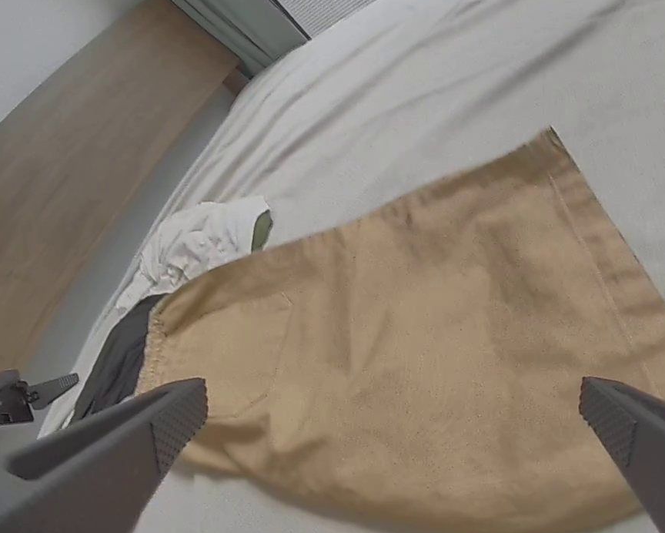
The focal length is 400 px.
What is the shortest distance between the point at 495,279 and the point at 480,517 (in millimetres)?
139

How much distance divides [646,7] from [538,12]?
0.141 metres

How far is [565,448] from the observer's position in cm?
15.4

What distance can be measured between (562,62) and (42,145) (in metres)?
1.141

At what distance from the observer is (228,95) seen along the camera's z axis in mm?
1342

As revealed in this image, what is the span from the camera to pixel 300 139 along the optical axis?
63.1 centimetres

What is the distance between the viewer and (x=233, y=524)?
305mm

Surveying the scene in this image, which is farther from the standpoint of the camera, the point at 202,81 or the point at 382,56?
the point at 202,81

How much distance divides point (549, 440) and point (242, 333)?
27.7cm

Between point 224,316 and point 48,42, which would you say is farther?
point 48,42

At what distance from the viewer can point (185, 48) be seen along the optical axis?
3.868 feet

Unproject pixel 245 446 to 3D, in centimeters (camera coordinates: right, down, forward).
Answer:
(-6.7, 13.7, 29.9)

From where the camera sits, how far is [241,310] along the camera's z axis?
40.2 centimetres

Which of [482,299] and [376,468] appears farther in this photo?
[482,299]

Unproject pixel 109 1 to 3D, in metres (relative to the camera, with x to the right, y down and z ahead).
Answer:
(-0.791, -0.840, 1.083)

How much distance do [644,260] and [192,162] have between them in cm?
125.9

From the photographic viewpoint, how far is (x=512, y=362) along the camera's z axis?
20.5cm

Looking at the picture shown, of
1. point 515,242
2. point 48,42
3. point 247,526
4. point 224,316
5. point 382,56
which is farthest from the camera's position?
point 48,42

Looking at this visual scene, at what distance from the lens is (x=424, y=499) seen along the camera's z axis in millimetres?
188

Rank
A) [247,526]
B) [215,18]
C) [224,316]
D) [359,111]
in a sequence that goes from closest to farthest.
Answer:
[247,526]
[224,316]
[359,111]
[215,18]

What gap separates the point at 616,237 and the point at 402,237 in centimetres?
17.0

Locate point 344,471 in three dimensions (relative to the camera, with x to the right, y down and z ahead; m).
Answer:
(0.004, 0.117, 0.223)

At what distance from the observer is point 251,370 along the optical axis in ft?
1.092
